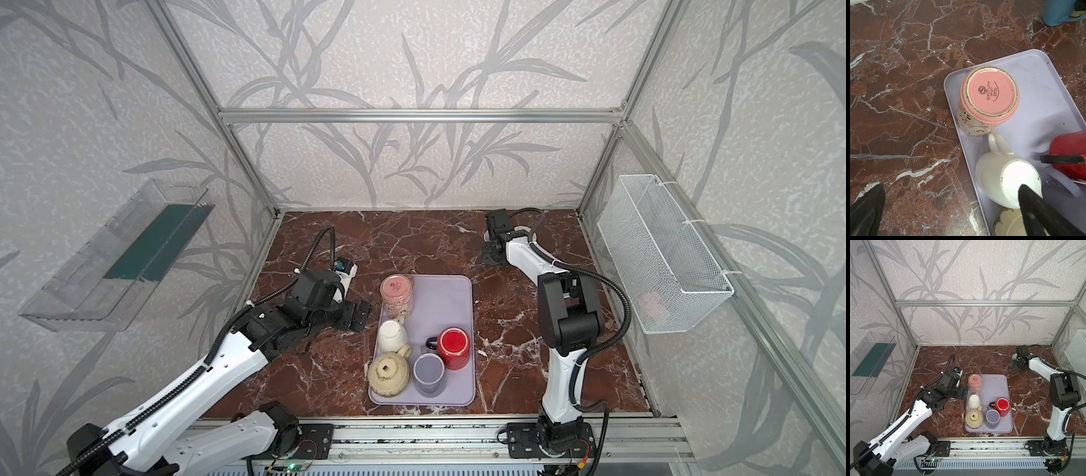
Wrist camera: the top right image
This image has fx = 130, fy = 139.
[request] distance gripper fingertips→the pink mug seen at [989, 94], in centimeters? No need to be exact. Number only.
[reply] 14
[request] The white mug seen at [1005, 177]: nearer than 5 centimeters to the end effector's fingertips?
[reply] No.
